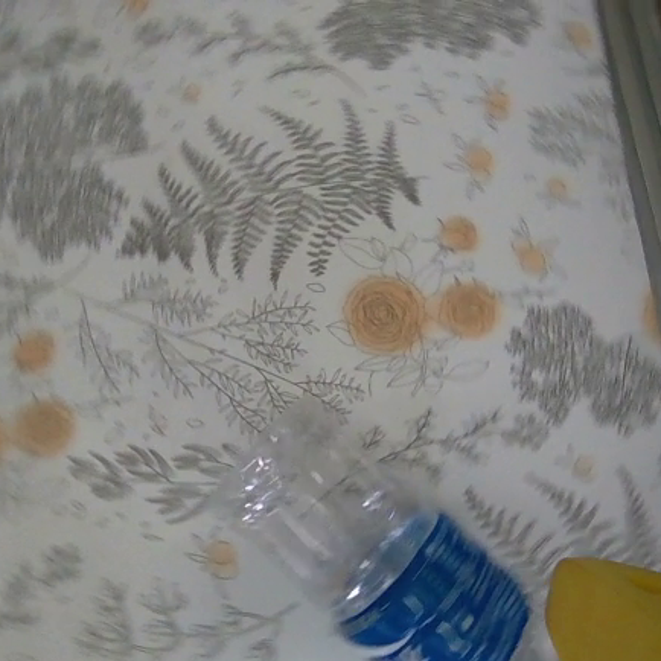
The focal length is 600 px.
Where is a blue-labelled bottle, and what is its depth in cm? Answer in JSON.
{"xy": [413, 593], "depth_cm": 23.3}
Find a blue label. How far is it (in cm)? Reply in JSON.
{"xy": [453, 616], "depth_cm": 22.8}
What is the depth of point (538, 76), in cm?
31.7
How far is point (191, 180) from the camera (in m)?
0.312
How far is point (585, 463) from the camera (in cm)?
27.8
